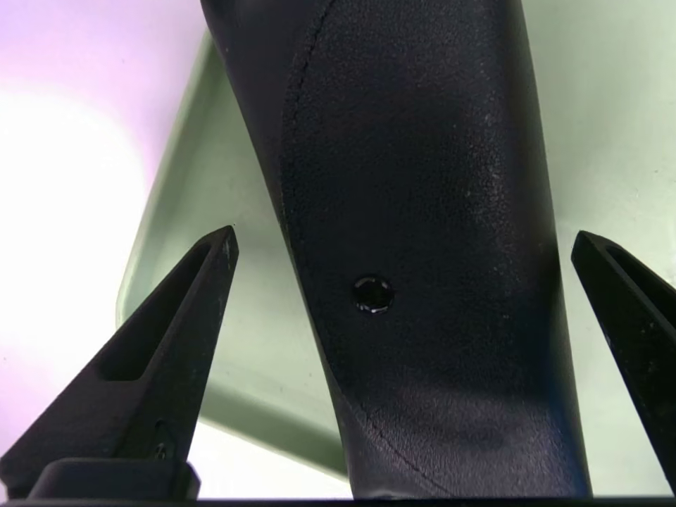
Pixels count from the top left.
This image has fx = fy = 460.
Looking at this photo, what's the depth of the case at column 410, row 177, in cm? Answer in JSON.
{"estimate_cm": 9.9}
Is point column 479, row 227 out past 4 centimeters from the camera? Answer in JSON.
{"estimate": true}
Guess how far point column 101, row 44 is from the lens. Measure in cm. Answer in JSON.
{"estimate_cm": 14.0}
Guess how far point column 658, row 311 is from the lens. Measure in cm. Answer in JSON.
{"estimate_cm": 8.2}
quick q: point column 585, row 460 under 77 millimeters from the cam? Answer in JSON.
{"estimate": false}
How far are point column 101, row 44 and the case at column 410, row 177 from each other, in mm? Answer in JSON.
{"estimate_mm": 106}
